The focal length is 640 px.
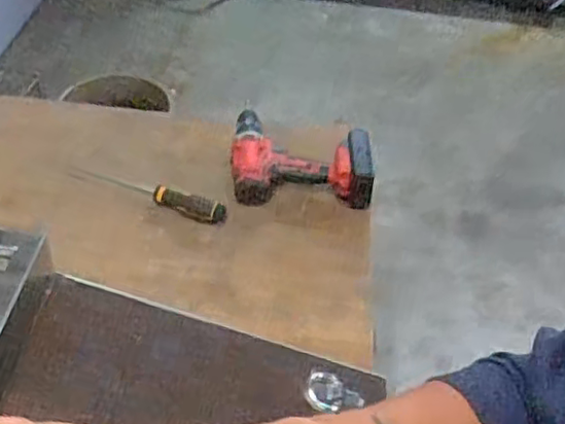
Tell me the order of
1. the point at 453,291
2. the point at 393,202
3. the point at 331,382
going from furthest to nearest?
the point at 393,202
the point at 453,291
the point at 331,382

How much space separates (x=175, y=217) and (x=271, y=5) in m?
1.944

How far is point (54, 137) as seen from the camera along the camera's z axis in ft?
3.120

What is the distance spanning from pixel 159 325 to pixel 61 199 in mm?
393

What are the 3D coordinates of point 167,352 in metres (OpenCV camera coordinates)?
(-0.103, 0.125, 0.589)

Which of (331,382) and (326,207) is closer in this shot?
(331,382)

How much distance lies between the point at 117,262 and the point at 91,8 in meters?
1.200

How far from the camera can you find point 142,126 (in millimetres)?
964

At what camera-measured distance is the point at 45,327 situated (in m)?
0.559

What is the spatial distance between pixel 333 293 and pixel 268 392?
0.923ft

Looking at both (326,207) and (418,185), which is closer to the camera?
(326,207)

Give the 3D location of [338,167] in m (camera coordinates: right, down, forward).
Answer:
(0.081, -0.066, 0.932)

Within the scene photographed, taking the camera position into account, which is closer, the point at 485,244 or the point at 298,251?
the point at 298,251

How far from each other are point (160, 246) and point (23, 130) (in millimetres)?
295

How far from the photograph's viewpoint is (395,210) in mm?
1883

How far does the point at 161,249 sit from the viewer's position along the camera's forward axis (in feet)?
2.831

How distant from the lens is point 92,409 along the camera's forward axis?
1.857ft

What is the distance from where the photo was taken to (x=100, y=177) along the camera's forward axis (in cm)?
93.4

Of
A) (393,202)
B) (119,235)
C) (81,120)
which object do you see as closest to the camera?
(119,235)

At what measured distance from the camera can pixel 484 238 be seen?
1846 millimetres

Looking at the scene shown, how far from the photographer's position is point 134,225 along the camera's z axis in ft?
2.919

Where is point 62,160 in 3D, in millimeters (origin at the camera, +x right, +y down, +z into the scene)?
(-318, -76, 936)

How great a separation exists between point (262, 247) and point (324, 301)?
0.113m
